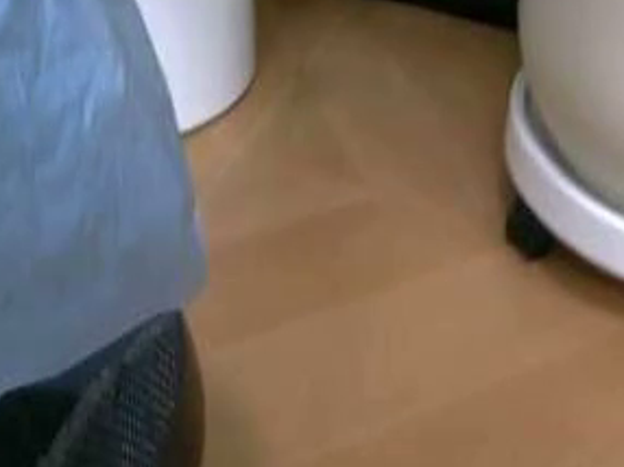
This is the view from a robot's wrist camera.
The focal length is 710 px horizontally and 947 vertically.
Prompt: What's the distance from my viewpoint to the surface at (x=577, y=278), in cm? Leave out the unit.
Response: 79.6

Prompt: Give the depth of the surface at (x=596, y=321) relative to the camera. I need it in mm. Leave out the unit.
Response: 754

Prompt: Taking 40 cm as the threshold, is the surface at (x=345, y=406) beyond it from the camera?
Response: yes

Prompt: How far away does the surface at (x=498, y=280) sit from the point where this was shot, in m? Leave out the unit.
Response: 0.803

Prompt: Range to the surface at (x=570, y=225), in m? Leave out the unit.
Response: 0.696

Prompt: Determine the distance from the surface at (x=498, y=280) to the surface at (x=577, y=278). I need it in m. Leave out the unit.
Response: 0.094

